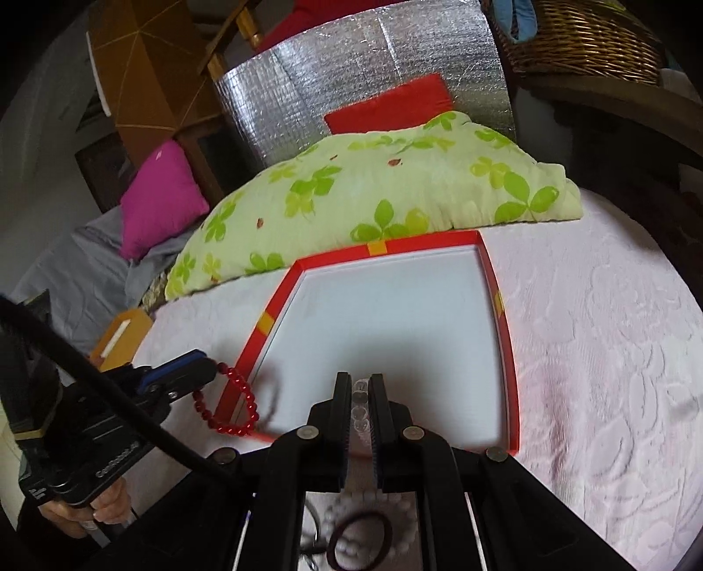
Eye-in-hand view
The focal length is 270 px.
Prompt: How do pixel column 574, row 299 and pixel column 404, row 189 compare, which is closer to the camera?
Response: pixel column 574, row 299

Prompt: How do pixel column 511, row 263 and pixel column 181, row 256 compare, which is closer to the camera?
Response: pixel column 511, row 263

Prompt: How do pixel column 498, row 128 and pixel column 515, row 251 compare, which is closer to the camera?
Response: pixel column 515, row 251

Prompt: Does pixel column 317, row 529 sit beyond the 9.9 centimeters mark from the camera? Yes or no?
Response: yes

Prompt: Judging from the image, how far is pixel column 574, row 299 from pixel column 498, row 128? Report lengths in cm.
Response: 73.5 centimeters

